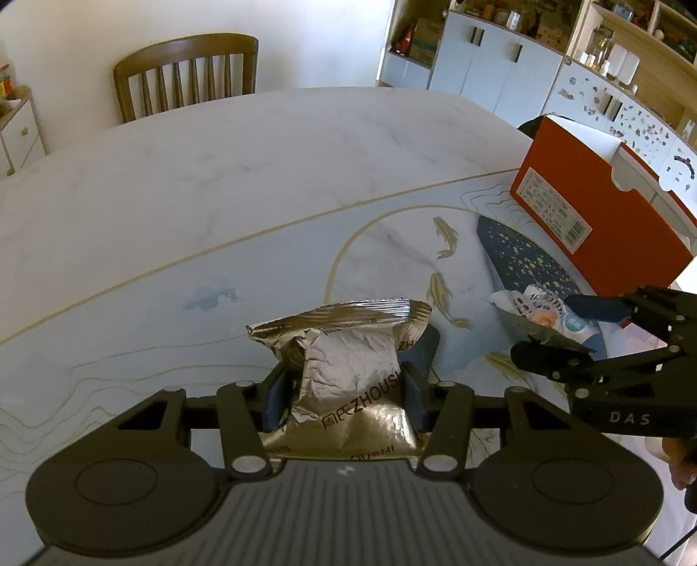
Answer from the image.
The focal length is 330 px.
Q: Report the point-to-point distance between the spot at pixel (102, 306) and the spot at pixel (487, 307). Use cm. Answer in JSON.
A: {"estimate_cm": 27.5}
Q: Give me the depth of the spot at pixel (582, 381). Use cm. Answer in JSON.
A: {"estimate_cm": 12.3}
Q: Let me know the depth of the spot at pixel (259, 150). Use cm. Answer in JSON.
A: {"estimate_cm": 31.0}
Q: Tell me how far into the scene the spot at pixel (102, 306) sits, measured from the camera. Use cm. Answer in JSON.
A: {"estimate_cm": 17.7}
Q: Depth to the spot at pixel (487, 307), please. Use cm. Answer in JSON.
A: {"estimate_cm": 22.5}
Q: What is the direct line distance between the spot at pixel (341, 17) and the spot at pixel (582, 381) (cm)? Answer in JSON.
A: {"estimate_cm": 127.9}
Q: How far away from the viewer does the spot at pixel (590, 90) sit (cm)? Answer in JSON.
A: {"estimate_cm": 122.2}
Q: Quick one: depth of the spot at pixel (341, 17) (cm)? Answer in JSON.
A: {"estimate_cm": 87.0}
